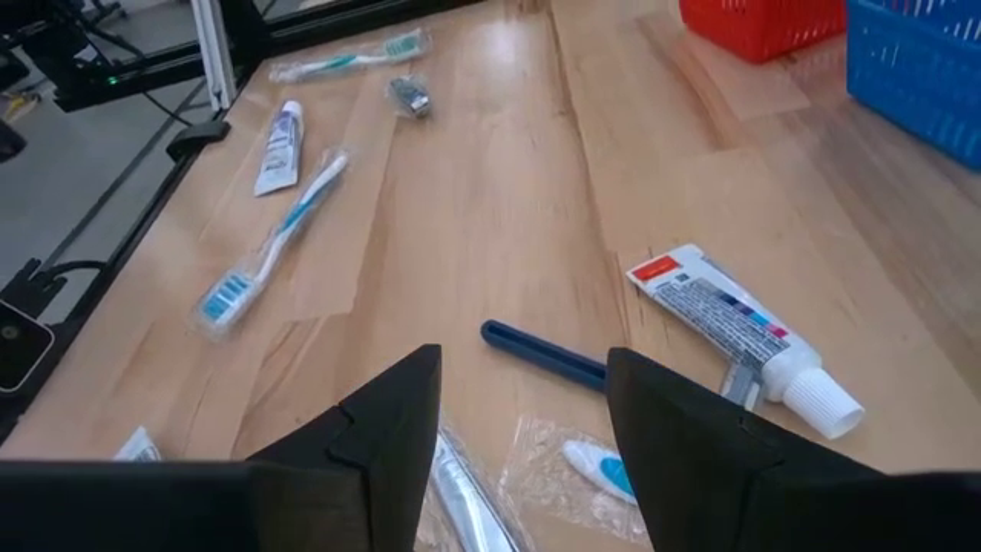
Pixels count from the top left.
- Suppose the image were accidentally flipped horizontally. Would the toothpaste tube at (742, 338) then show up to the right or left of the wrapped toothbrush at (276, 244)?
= left
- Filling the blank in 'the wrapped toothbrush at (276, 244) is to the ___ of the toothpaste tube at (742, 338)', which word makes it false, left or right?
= right
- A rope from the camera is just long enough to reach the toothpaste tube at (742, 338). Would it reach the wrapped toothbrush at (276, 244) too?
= no
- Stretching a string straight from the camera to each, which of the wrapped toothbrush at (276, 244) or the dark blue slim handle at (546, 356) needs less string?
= the dark blue slim handle
